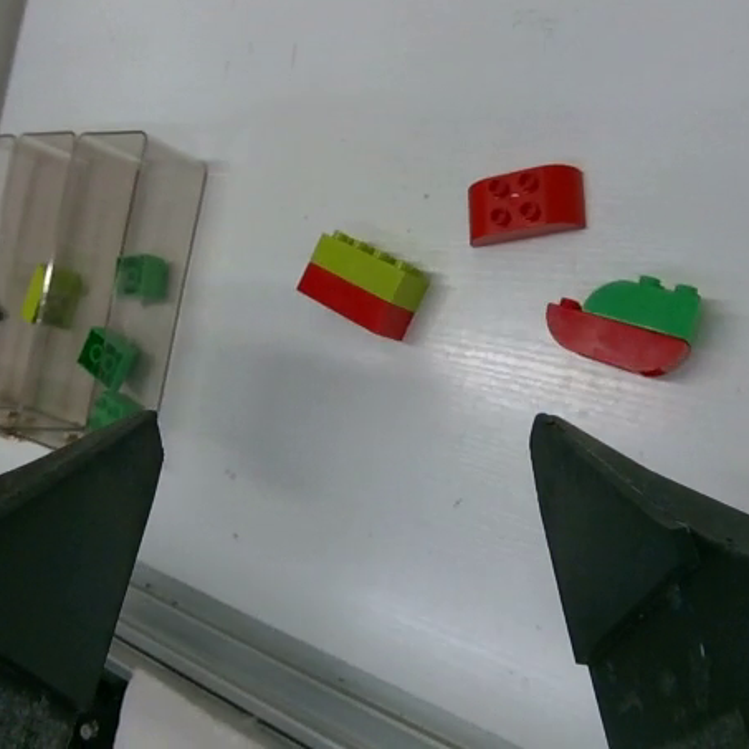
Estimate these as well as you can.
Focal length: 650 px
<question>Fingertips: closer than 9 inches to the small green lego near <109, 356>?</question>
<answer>no</answer>
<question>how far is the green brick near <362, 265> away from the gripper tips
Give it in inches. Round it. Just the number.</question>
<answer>9</answer>
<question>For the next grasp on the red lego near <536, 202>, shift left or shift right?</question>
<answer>right</answer>
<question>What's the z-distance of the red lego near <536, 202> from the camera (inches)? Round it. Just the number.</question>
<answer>13</answer>
